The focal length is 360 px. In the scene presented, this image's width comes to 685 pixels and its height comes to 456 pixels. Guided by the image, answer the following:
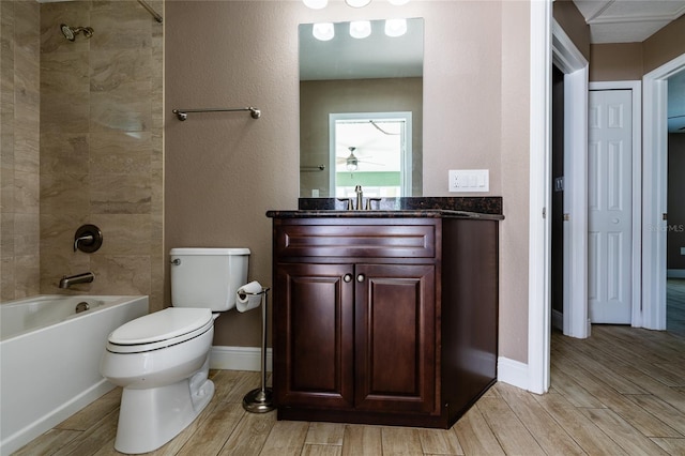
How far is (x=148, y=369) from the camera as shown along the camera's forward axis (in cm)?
126

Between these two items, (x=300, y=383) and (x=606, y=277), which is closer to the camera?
(x=300, y=383)

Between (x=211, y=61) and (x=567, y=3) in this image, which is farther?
(x=567, y=3)

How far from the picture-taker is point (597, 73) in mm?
2820

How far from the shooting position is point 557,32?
2.25m

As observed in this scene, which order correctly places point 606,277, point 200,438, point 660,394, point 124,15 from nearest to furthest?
point 200,438 < point 660,394 < point 124,15 < point 606,277

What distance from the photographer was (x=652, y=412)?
153 cm

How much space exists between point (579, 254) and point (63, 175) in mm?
3395

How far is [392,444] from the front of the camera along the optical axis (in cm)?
132

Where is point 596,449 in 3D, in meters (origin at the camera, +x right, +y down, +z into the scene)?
(0.90, 0.79, 1.29)

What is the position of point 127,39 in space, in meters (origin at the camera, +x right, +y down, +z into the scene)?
(-1.24, -1.09, 2.09)

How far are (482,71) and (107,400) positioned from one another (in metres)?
2.47

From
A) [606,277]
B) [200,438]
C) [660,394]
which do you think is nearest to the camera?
[200,438]

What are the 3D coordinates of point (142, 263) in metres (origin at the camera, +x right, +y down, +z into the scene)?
(-1.15, 0.21, 2.09)

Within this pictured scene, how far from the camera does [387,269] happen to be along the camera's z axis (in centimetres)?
140

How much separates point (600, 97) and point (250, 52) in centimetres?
262

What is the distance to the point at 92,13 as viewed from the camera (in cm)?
213

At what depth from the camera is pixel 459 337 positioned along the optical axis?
1.51 m

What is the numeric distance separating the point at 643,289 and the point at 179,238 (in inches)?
132

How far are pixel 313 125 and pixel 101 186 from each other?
50.8 inches

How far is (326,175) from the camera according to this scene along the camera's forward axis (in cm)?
202

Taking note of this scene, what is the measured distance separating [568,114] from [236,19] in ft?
7.73

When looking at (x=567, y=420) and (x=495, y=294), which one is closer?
(x=567, y=420)
